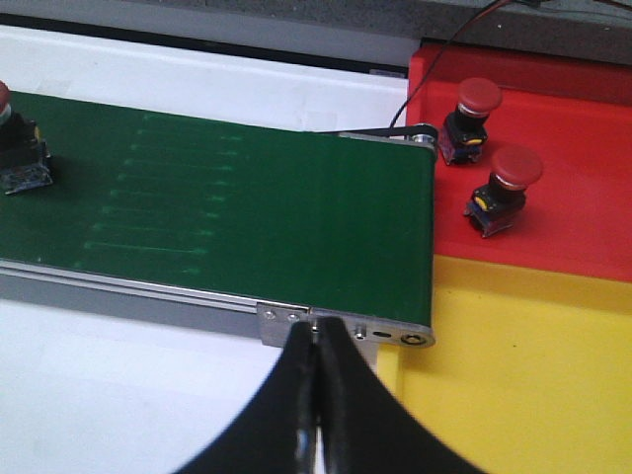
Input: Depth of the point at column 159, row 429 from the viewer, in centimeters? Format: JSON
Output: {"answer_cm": 33.0}
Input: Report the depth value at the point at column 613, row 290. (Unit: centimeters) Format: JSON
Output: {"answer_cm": 37.1}
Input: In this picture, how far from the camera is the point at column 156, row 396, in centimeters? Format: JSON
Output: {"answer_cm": 34.2}
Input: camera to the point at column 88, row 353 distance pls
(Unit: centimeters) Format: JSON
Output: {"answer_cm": 35.8}
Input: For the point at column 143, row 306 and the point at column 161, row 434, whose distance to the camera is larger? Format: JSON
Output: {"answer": "point at column 143, row 306"}
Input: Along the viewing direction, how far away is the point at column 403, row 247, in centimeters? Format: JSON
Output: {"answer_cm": 33.5}
